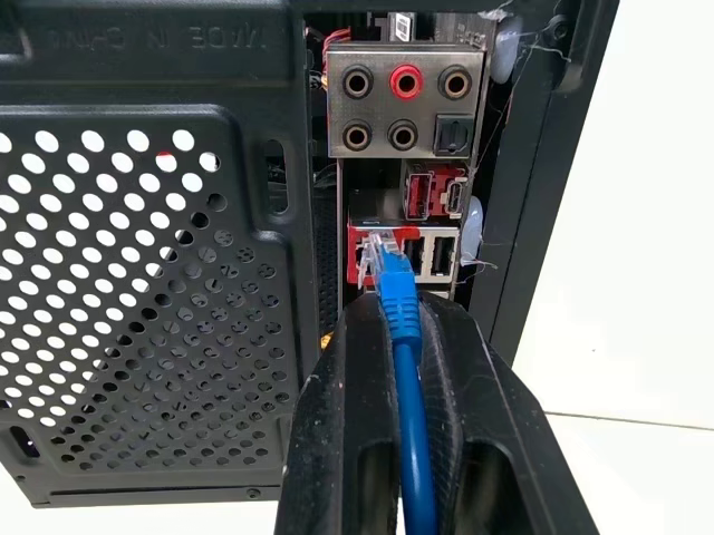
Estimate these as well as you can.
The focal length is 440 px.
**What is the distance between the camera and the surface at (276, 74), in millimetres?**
102 millimetres

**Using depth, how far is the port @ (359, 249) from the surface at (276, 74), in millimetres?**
53 millimetres

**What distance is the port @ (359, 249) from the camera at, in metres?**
0.13 metres

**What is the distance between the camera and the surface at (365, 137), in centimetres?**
11 centimetres

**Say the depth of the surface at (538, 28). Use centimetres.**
10 centimetres

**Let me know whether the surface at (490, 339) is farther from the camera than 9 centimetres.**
Yes

